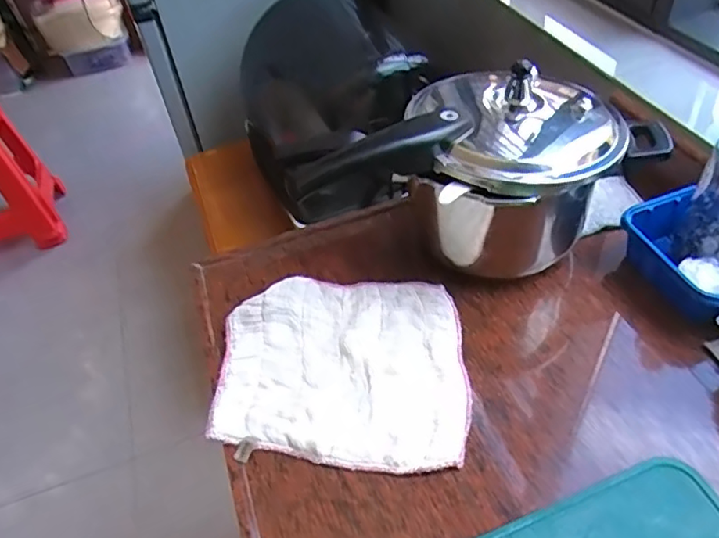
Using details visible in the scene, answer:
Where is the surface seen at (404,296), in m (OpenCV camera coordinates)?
(0.050, 0.031, 0.643)

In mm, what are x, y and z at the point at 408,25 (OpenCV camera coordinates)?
(119, -587, 1386)

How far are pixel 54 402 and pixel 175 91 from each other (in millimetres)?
1170

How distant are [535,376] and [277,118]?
98.5 centimetres

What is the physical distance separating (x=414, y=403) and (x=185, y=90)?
1163mm

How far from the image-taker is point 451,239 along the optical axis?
0.642 meters

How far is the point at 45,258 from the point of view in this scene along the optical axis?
211.2 centimetres

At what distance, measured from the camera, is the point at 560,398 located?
545 millimetres

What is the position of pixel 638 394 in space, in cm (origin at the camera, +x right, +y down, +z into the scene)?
(26.3, 11.8, 54.3)

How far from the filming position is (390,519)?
19.30 inches

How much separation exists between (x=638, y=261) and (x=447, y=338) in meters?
0.238

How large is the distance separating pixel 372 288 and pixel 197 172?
1001 millimetres

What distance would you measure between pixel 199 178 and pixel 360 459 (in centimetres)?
112.7

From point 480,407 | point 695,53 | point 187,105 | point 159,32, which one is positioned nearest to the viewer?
point 480,407

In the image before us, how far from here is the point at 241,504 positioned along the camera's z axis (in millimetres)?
508

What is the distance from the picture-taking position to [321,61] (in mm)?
1447

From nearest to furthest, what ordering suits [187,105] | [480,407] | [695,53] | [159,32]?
1. [480,407]
2. [695,53]
3. [159,32]
4. [187,105]

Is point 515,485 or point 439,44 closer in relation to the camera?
point 515,485

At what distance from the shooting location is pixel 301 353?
0.605 meters

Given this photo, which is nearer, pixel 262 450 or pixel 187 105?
pixel 262 450

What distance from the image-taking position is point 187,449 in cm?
144.6

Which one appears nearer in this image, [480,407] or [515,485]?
[515,485]

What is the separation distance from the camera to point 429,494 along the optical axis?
0.497 metres
